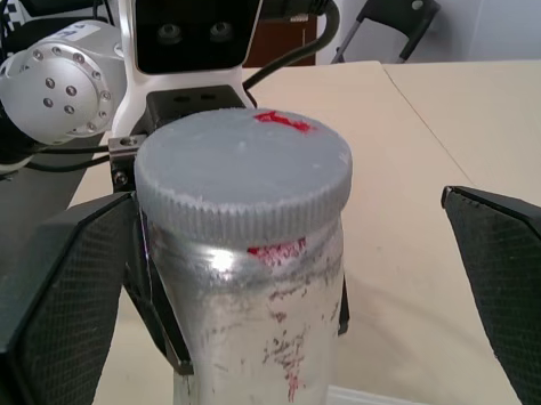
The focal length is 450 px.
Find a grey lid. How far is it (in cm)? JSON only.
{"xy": [250, 177], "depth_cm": 8.9}
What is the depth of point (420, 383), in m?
0.26
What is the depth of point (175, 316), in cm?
10.5
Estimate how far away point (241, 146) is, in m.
0.10
